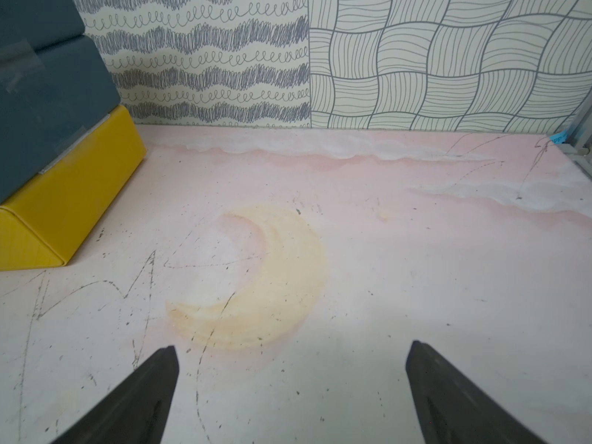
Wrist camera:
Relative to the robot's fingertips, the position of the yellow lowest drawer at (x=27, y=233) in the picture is higher.
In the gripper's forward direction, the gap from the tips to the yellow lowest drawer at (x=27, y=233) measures 12.0 centimetres.
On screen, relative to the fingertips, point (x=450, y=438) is lower.
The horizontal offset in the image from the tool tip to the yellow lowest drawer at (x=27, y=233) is 22.7 centimetres left.
